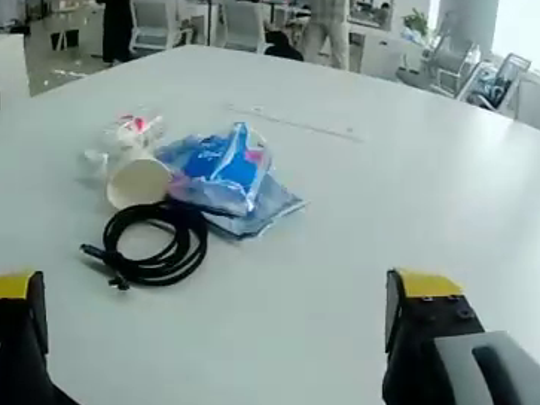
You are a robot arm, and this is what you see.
Question: Give the 3D distance separating the spot at pixel column 345, row 171 and the spot at pixel column 414, row 145. (in mm) No need to be exact.
Answer: 233 millimeters.

Question: What's the z-distance of the spot at pixel column 444, row 142 from the camera? (in mm) No need to be exact.
Answer: 646 millimeters.

Question: What's the depth of the spot at pixel column 159, row 67 in this frame? (in mm) No need to be exact.
Answer: 856 millimeters.

Question: Camera-to-spot at pixel column 430, row 253 range? (in mm) No need to be exact.
Answer: 351 millimeters.

